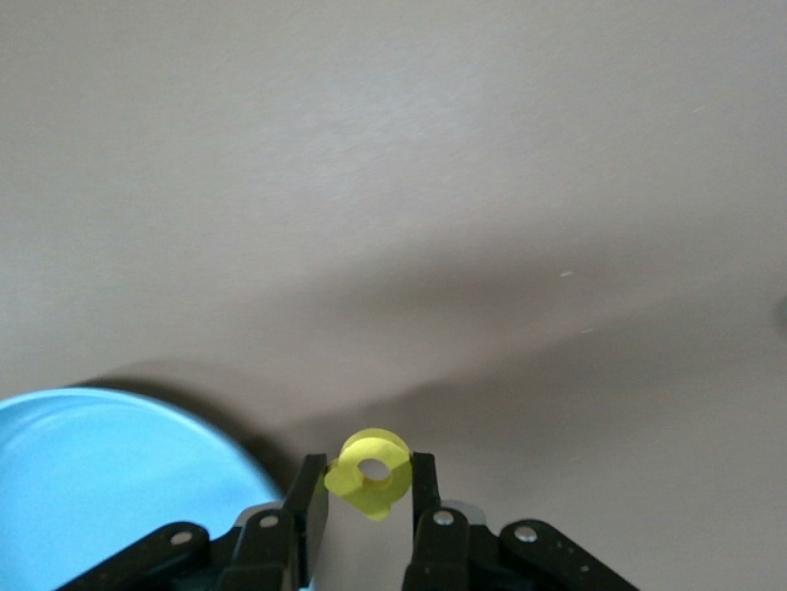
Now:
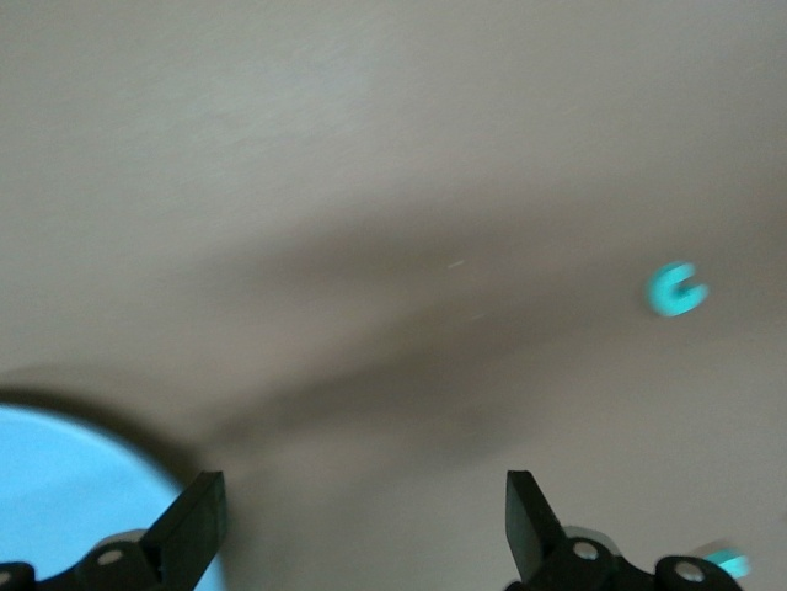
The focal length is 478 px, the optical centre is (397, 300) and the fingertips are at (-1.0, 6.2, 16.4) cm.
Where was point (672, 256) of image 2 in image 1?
out of view
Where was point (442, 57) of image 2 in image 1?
[557, 60]
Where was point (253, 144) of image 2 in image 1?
[365, 152]
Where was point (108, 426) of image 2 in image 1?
[212, 420]
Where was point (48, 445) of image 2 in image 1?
[164, 433]
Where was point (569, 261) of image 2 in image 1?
[691, 280]
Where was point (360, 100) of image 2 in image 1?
[471, 106]
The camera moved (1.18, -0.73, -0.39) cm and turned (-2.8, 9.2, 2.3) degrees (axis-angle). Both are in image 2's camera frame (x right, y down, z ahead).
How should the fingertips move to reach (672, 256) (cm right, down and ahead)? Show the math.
In image 1: out of view, so can't triangulate
Depth ≈ 23.9 cm
Right of the camera ≈ 13.9 cm
Down from the camera ≈ -2.2 cm
From the fingertips = (right, down, depth) − fingertips = (13.9, -2.2, 23.9) − (-1.0, 6.2, 16.4) = (14.9, -8.4, 7.5) cm
Would the fingertips close on that exact spot? no
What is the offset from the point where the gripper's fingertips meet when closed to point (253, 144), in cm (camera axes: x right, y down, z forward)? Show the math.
In image 1: (365, 152)
Lens distortion: small
Without the rotation = (365, 152) rotated by (2.8, -9.2, -2.3) degrees = (278, 125)
Disparity in x = 278 − 253 = 25 px
Pixels from centre = 278 − 397 = -119 px
Depth = (focal length × move right − pixels from centre × move ahead) ÷ disparity = (478 × 1.18 − (-119) × (-0.39)) ÷ 25 = (564.04 − 46.41) ÷ 25 = 517.63 ÷ 25 = 20.7 cm
Right of the camera = (x − centre x) × depth ÷ focal length = (253 − 397) × 20.7 ÷ 478 = -6.2 cm
Down from the camera = (y − centre y) × depth ÷ focal length = (144 − 300) × 20.7 ÷ 478 = -6.8 cm
From the fingertips = (right, down, depth) − fingertips = (-6.2, -6.8, 20.7) − (-1.0, 6.2, 16.4) = (-5.2, -13.0, 4.3) cm
Would the fingertips close on that exact spot? no
